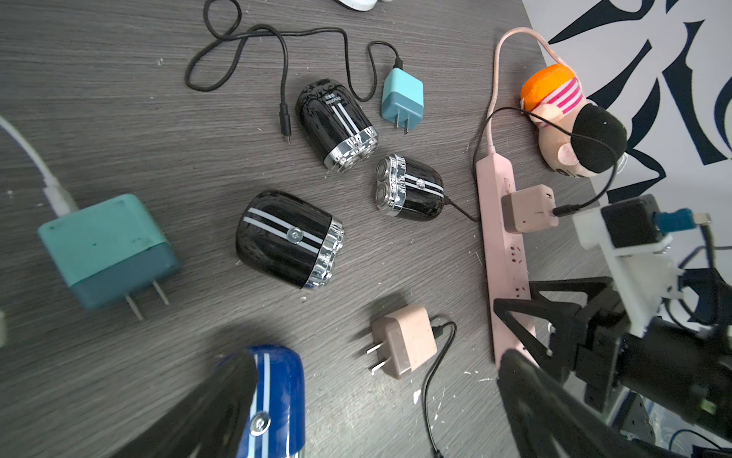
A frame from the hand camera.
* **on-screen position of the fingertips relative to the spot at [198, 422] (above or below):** above
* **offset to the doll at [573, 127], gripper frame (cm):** right 29.1 / up 3.3 / forward 32.5
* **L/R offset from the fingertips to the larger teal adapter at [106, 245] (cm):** left 13.6
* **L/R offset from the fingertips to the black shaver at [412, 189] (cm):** right 3.5
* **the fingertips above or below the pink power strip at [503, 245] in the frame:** below
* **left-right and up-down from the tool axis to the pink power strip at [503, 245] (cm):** right 14.6 / down 6.5
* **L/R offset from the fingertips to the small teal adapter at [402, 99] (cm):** right 3.0
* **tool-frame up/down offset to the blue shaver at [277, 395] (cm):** down 6.1
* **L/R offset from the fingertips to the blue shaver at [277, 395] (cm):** left 5.4
